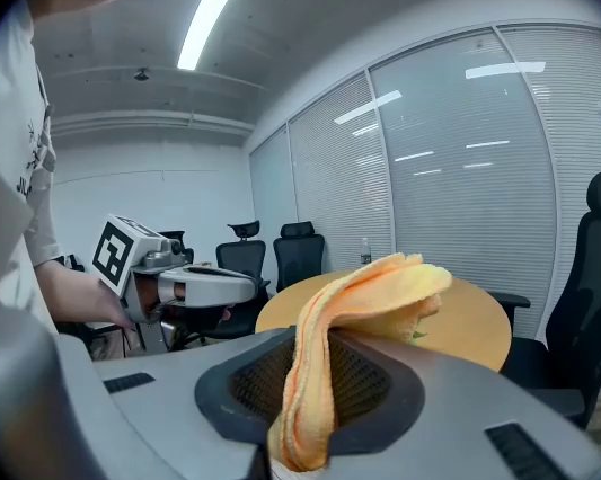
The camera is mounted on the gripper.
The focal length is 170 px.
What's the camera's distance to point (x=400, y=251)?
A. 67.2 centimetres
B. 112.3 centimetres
B
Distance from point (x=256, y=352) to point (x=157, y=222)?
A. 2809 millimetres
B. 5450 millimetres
A
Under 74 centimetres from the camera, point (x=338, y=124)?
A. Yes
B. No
B
